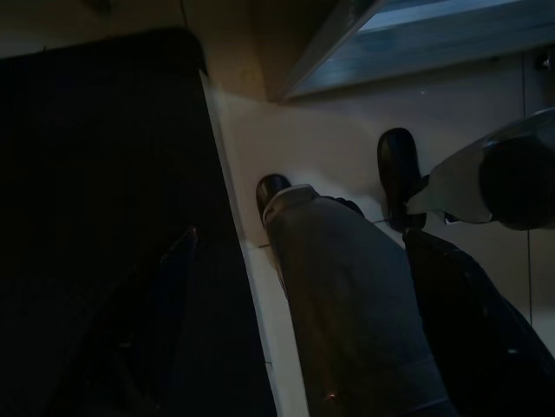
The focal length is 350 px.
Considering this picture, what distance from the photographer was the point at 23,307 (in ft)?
2.025

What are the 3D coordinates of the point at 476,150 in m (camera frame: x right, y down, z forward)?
(0.202, -0.059, 0.350)

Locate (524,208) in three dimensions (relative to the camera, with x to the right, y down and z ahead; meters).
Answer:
(0.208, 0.000, 0.290)

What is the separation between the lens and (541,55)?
2.016ft

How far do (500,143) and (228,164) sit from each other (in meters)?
0.407

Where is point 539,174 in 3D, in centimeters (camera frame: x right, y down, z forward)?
(20.5, -2.7, 26.8)

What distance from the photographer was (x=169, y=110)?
57.1 centimetres

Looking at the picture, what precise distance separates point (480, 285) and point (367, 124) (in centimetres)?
57.1

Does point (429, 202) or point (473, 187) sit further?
point (429, 202)

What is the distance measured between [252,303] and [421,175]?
0.392 meters

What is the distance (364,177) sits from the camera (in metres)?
0.628

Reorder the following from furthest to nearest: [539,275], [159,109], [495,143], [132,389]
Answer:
[539,275]
[159,109]
[495,143]
[132,389]

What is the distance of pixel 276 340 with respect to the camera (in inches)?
26.40

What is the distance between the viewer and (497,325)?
2.64 inches

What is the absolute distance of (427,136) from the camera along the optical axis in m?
0.626

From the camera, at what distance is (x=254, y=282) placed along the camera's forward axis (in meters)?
0.643

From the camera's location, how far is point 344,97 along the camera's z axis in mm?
595

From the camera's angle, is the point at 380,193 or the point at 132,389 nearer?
the point at 132,389

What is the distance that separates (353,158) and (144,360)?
585 millimetres

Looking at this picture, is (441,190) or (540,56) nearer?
(441,190)

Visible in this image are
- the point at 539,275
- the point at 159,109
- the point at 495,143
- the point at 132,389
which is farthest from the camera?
the point at 539,275

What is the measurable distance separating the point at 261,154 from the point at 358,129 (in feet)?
0.579

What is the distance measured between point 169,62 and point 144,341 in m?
0.575
